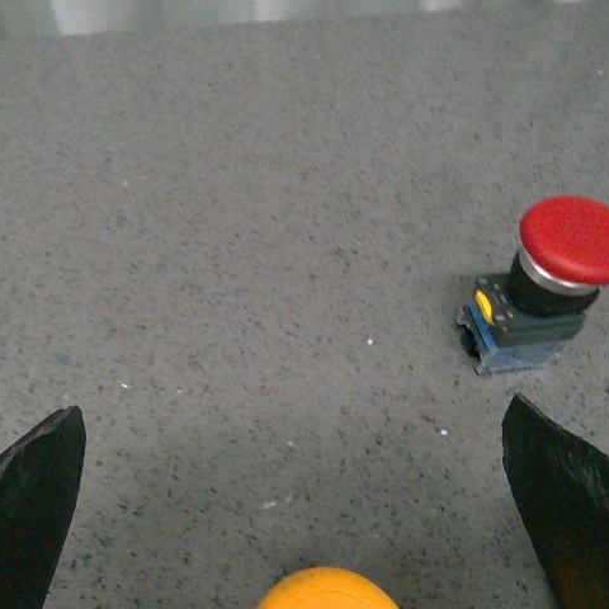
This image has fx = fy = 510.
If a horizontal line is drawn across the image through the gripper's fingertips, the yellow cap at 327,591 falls below it.
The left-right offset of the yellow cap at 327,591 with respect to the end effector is 1.0 cm right.
